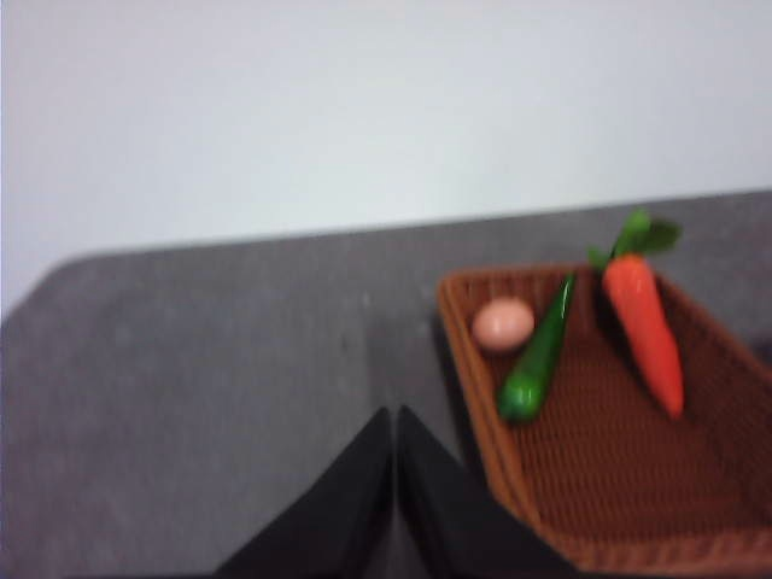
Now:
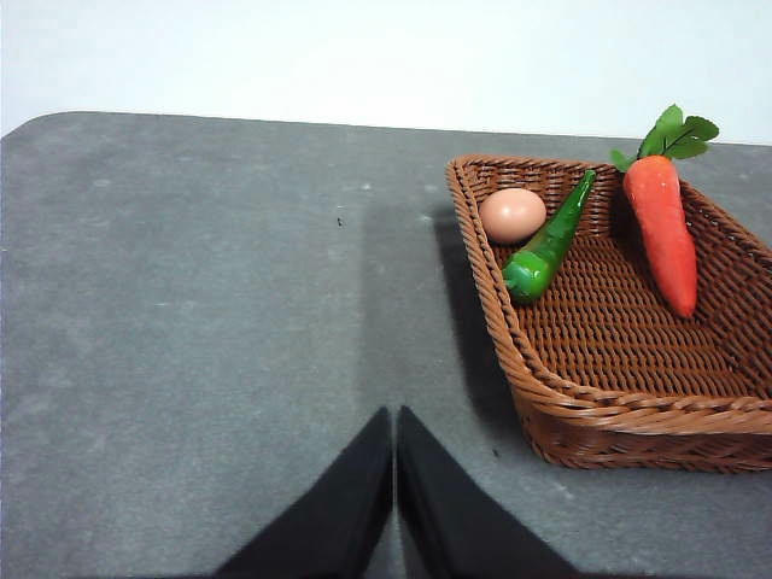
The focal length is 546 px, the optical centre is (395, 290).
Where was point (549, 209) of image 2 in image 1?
[536, 317]
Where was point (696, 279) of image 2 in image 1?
[682, 378]
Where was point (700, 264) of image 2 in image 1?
[684, 360]
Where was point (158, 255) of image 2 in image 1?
[181, 407]
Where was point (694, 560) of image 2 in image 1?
out of view
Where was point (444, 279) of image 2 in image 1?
[446, 397]
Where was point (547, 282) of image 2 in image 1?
[538, 402]
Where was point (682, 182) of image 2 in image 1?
[658, 279]
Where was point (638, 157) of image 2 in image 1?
[613, 257]
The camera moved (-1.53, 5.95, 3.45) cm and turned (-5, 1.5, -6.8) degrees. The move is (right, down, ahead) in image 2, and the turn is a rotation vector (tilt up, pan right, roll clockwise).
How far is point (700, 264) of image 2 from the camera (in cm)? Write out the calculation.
In image 1: (684, 360)
Lens distortion: small
With the camera's turn undone = (684, 360) rotated by (5, -1.5, 6.8) degrees = (656, 344)
Disparity in y = 344 - 264 = 80 px
Pixels from centre = 344 - 290 = 54 px
Depth = (focal length * move down - pixels from centre * move ahead) / disparity = (546 * 5.95 - 54 * 3.45) / 80 = (3248.7 - 186.3) / 80 = 3062.4 / 80 = 38.3 cm
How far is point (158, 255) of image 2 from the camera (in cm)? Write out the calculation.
In image 1: (181, 407)
Lens distortion: small
With the camera's turn undone = (181, 407) rotated by (5, -1.5, 6.8) degrees = (158, 332)
Disparity in y = 332 - 255 = 77 px
Pixels from centre = 332 - 290 = 42 px
Depth = (focal length * move down - pixels from centre * move ahead) / disparity = (546 * 5.95 - 42 * 3.45) / 77 = (3248.7 - 144.9) / 77 = 3103.8 / 77 = 40.3 cm
